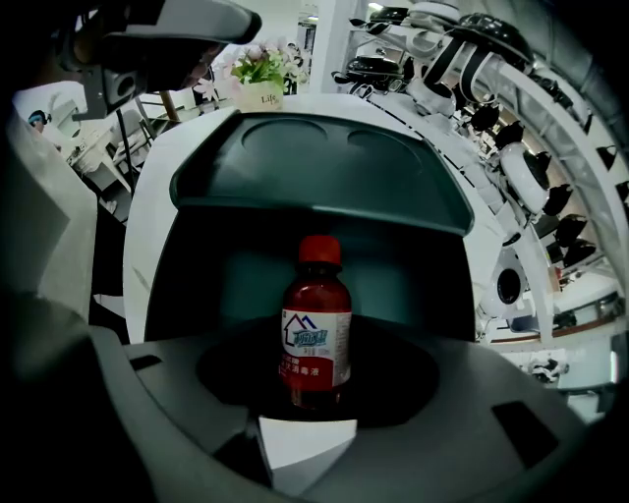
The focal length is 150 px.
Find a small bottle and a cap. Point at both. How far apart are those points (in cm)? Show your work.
Small bottle: pixel (324, 325), depth ≈ 7.8 cm
Cap: pixel (321, 245), depth ≈ 9.7 cm
Offset in the image plane ≈ 4.6 cm
Depth offset = 9.7 − 7.8 = 1.9 cm
Total distance = √(offset in the image plane² + depth offset²) = √(4.6² + 1.9²) = 5.0 cm
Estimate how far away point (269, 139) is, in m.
0.123
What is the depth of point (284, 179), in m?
0.104
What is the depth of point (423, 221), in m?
0.101
